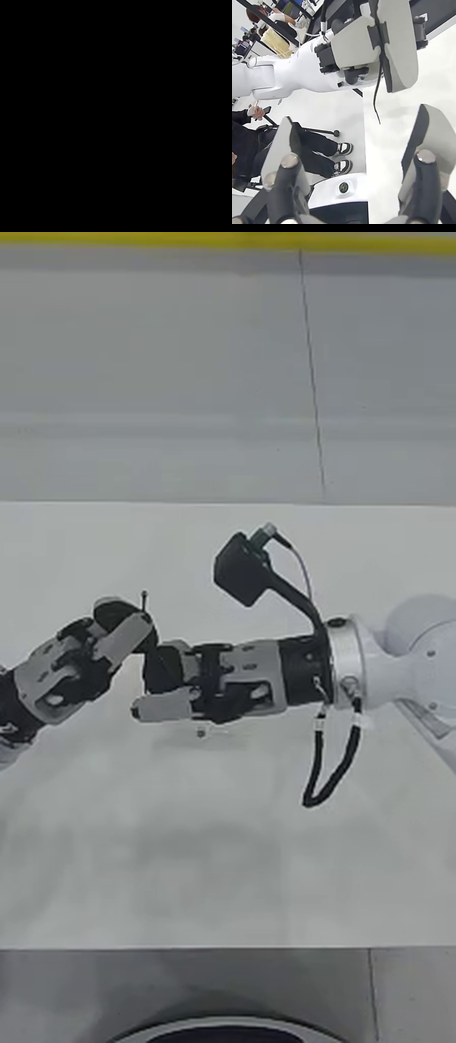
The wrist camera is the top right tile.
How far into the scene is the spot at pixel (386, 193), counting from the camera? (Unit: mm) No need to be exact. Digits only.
358

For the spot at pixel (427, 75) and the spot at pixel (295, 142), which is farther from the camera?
spot at pixel (427, 75)

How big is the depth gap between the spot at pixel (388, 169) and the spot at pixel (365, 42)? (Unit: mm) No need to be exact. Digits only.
292

